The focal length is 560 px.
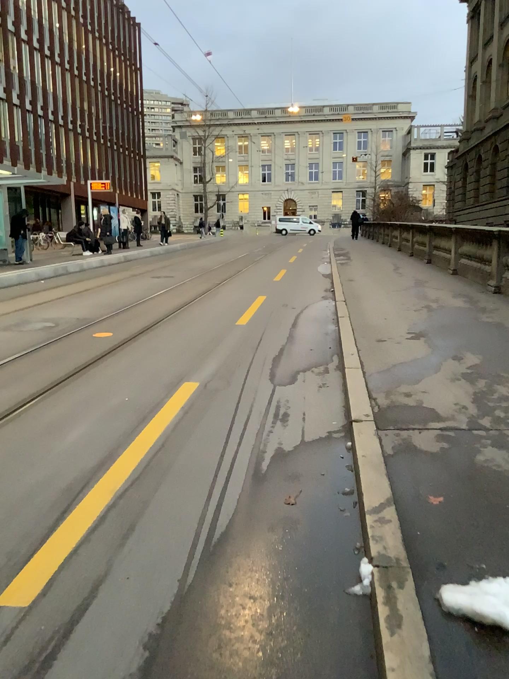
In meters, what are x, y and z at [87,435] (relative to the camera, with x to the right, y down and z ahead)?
(-1.17, 0.72, 3.97)

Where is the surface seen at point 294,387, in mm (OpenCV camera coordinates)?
(355, 479, 4898)

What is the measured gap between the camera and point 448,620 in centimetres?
196

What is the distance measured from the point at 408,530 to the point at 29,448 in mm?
2534

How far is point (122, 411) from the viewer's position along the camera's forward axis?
446cm

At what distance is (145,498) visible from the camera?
304 cm

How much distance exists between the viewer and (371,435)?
3662 mm

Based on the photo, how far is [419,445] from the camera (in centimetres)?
342

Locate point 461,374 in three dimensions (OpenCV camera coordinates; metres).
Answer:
(1.75, 0.35, 4.76)

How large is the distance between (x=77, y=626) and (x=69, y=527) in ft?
2.36

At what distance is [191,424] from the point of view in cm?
411

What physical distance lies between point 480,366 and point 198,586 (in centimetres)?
351

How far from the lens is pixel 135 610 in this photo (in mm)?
2170

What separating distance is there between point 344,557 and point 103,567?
105 centimetres

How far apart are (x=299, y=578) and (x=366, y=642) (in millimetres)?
414

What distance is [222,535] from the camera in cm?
267

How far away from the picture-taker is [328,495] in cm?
302

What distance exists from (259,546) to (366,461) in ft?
3.26
